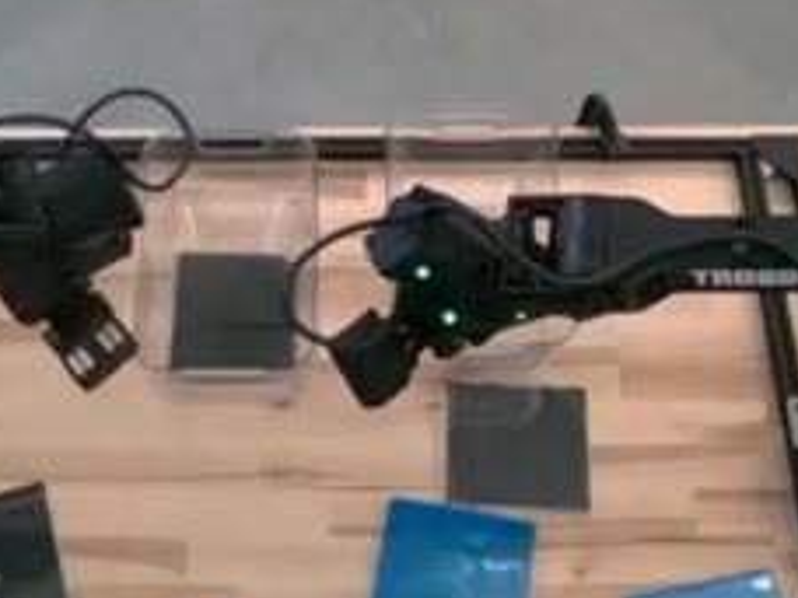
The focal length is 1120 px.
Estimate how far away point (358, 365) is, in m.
0.809
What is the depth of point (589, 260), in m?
0.705
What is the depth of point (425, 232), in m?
0.729
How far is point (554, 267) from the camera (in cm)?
71.9
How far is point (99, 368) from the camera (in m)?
0.858
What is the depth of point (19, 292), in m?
0.831
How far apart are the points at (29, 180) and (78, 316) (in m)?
0.139
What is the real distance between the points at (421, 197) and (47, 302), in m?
0.308
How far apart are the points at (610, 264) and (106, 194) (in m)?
0.345
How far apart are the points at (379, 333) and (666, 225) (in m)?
0.220
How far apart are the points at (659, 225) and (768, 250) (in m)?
0.066
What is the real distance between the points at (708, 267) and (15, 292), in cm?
48.7
